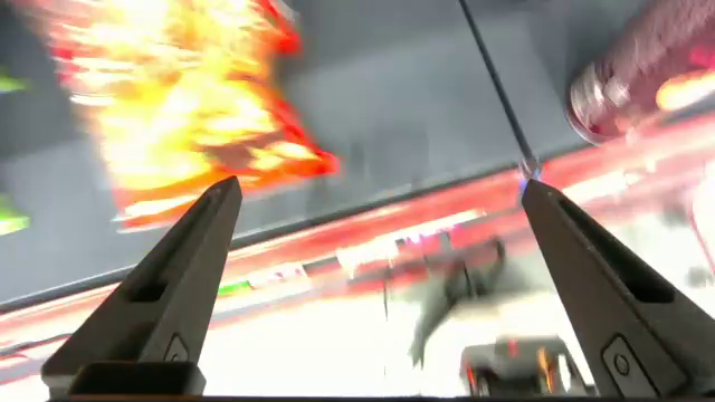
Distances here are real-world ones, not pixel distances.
[request] how far apart the spot at (286,78) and the spot at (133,233)
[reply] 7.6 inches.
[request] Camera distance of the spot at (190,114)?
[reply] 10.2 inches.
[request] Estimate the distance that separates the spot at (118,245) and the spot at (541,131).
[reply] 14.7 inches.
[request] Is the gap between the camera and the spot at (286,78) smaller than 27 inches?
[reply] Yep.
[request] Is the spot at (133,233) nearer the camera than the spot at (236,108) is?
[reply] Nope.
[request] So how far away from us is the spot at (118,245) in this picture?
[reply] 12.5 inches.
